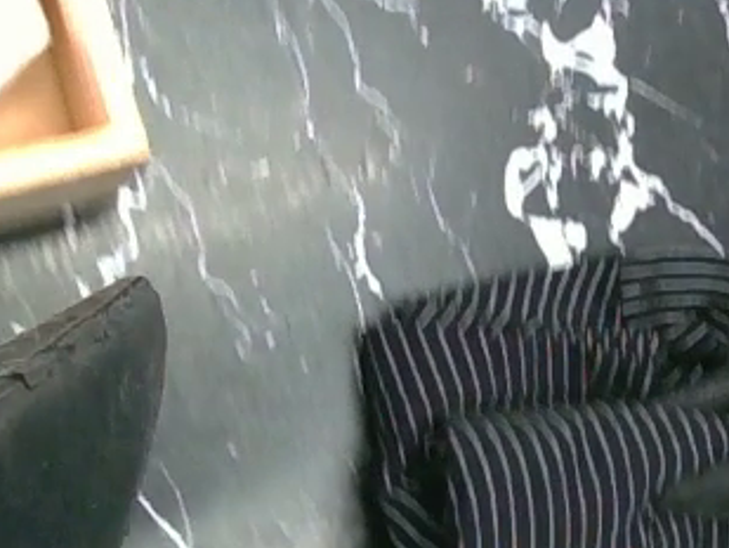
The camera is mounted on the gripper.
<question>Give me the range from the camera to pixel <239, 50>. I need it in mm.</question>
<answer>Somewhere near 284 mm.</answer>
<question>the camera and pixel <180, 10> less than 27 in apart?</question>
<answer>Yep.</answer>
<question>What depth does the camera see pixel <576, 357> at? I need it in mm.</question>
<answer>Around 302 mm.</answer>
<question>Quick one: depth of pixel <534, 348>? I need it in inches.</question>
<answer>11.7 in, roughly.</answer>
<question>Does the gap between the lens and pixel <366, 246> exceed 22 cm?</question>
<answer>Yep.</answer>
